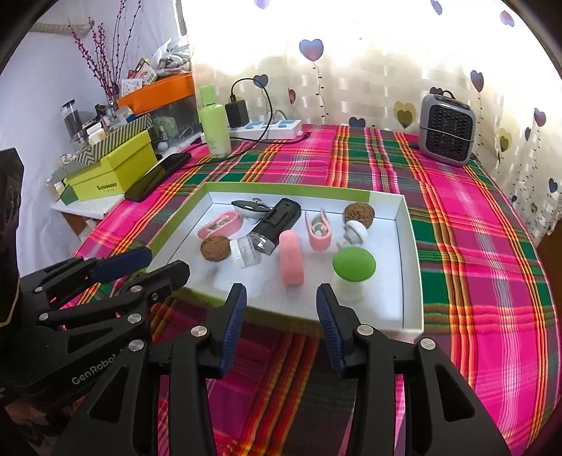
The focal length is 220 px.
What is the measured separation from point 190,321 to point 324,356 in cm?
11.4

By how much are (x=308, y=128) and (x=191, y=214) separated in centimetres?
37.7

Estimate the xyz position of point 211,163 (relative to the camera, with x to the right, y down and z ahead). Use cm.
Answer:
(-13.3, -14.2, 39.3)

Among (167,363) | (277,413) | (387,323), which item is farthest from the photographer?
(387,323)

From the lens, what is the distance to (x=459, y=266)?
0.532 ft

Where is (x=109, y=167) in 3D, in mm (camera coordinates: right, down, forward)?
(-357, -144, 332)

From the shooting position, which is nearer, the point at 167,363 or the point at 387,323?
the point at 167,363

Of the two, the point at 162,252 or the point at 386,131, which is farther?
the point at 386,131

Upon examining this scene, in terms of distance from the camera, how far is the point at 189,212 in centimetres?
24.3

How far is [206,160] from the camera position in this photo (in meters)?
0.412

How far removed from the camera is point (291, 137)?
43.0 cm

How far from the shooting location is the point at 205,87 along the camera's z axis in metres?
0.314

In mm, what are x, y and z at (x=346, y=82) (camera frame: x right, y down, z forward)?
(167, -381, 421)

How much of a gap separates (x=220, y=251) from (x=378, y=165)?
281mm

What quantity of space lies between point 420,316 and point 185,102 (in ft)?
2.310

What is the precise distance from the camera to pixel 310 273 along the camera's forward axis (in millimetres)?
188

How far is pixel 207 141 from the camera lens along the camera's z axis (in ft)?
1.270

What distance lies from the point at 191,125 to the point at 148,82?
0.684ft

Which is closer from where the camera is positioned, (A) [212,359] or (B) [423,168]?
(A) [212,359]

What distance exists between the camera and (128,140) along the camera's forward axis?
36.7 centimetres

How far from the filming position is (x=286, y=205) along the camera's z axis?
230 mm

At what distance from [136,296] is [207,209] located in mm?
197

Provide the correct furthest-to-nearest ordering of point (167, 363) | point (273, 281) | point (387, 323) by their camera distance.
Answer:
point (273, 281) > point (387, 323) > point (167, 363)
